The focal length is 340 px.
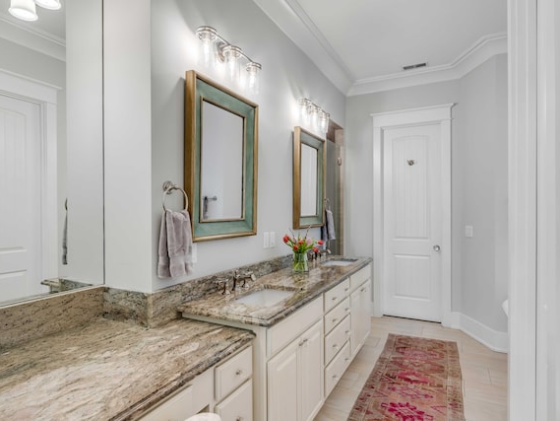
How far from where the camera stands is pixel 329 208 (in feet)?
12.5

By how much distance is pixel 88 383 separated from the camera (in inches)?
40.0

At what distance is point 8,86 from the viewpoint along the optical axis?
1289 millimetres

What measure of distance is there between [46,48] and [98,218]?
782 mm

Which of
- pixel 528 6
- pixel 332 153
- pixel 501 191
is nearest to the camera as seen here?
pixel 528 6

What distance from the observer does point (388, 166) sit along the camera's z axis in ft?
13.8

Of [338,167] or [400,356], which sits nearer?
[400,356]

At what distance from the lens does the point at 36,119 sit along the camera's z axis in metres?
1.42

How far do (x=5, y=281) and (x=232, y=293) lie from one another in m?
1.03

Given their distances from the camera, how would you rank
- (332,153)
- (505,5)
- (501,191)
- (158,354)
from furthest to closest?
(332,153) → (501,191) → (505,5) → (158,354)

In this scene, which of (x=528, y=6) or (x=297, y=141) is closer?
(x=528, y=6)

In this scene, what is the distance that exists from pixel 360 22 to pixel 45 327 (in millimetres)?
3049

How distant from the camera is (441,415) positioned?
2200mm

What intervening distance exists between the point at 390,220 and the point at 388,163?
2.35 feet

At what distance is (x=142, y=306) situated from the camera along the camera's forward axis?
1534 millimetres

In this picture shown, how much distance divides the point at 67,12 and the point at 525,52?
1.81m

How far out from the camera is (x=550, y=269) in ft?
1.62

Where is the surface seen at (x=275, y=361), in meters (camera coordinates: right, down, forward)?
(-0.02, 0.70, 1.57)

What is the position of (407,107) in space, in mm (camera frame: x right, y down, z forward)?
(1532, -1226, 4034)

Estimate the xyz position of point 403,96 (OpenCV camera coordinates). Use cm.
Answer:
(149, -138, 407)

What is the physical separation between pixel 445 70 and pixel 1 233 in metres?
4.21

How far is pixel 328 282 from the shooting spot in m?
2.24

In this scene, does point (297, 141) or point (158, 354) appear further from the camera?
point (297, 141)
